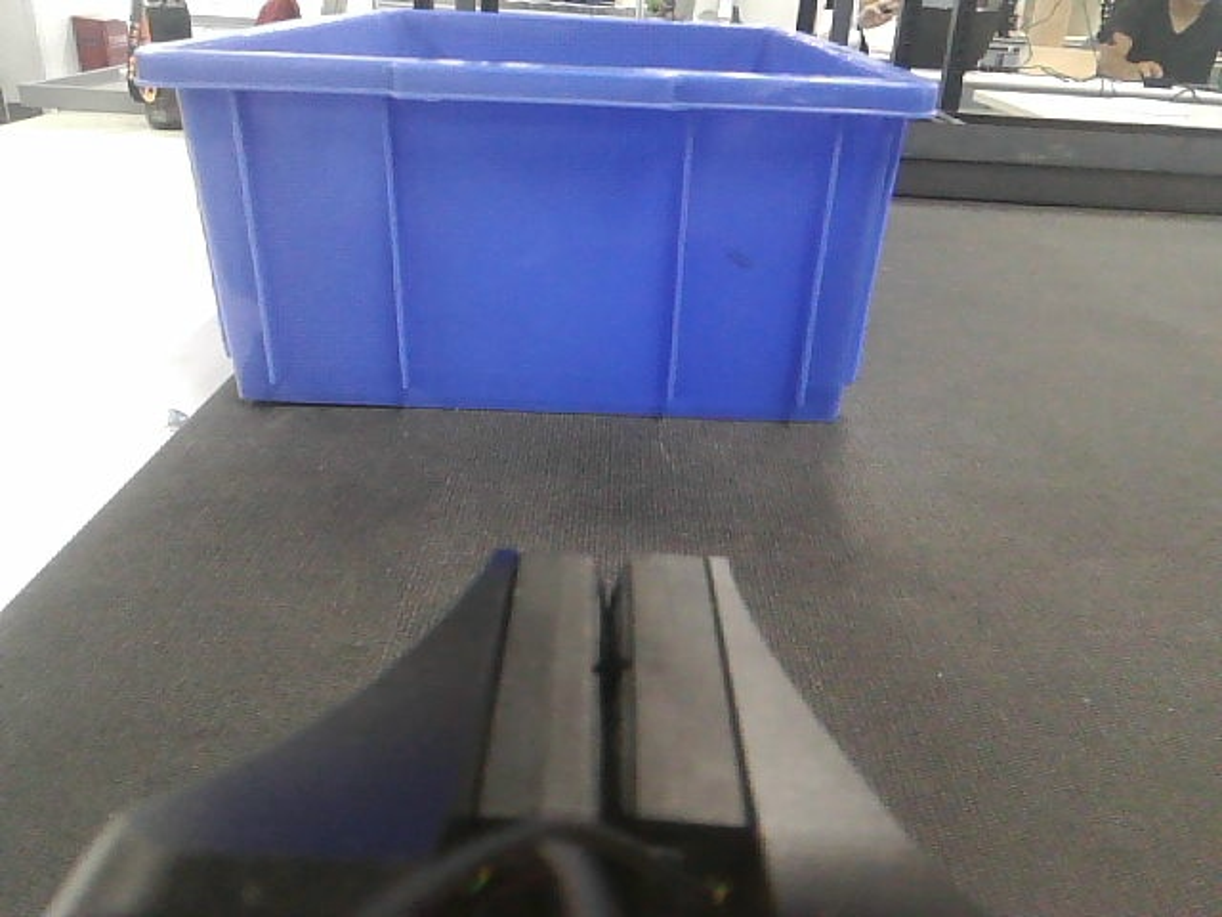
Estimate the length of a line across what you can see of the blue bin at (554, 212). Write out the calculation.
True size: about 32.3 cm
Edges: (200, 200), (887, 224)
Size in the image = sqrt((887 - 200)^2 + (224 - 200)^2) = 687 px
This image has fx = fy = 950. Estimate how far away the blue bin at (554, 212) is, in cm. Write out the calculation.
Distance = focal length * true size / size in the image = 950 * 32.3 / 687 = 44.7 cm
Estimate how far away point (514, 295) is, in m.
0.463
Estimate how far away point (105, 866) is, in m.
0.057
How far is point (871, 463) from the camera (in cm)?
45.5
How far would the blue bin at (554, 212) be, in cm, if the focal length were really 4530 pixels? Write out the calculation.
Distance = focal length * true size / size in the image = 4530 * 32.3 / 687 = 213.0 cm
